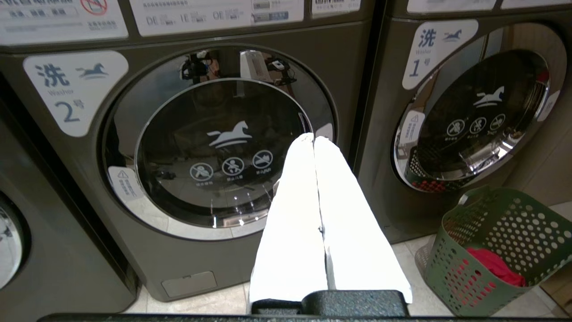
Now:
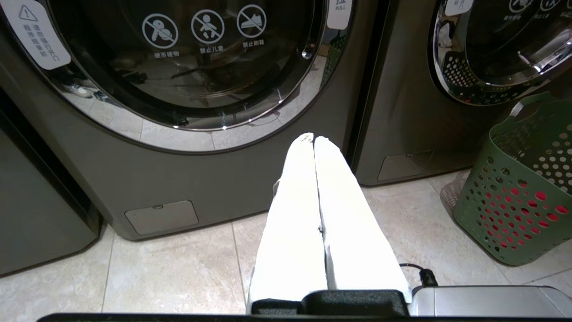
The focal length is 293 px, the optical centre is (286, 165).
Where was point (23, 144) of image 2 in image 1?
[96, 239]
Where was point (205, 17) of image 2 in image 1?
[232, 161]
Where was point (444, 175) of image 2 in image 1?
[419, 239]
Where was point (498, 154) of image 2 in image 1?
[447, 238]
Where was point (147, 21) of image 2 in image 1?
[193, 167]
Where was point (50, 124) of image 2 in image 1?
[120, 229]
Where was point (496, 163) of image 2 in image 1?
[447, 243]
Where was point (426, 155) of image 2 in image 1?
[400, 226]
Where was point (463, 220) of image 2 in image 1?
[430, 282]
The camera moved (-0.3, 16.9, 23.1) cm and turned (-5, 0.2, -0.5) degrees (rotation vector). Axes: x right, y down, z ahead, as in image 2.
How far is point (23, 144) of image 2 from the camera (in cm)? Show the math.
Same point in image 1: (96, 239)
Lens distortion: small
With the camera's turn undone = (96, 239) rotated by (5, -0.2, 0.5) degrees = (97, 211)
Shift in x = 97 - 23 = 74 px
Pixels from centre = 97 - 286 = -189 px
Depth = (focal length × move right - pixels from centre × move ahead) / shift = (293 × (-0.3) - (-189) × 23.1) / 74 = (-87.9 - (-4365.9)) / 74 = 4278 / 74 = 57.8 cm
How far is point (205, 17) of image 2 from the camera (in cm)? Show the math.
Same point in image 1: (232, 161)
Lens distortion: small
With the camera's turn undone = (232, 161) rotated by (5, -0.2, 0.5) degrees = (231, 135)
Shift in y = 135 - 17 = 118 px
Pixels from centre = 135 - 165 = -30 px
Depth = (focal length × move down - pixels from centre × move ahead) / shift = (293 × 16.9 - (-30) × 23.1) / 118 = (4951.7 - (-693)) / 118 = 5644.7 / 118 = 47.8 cm
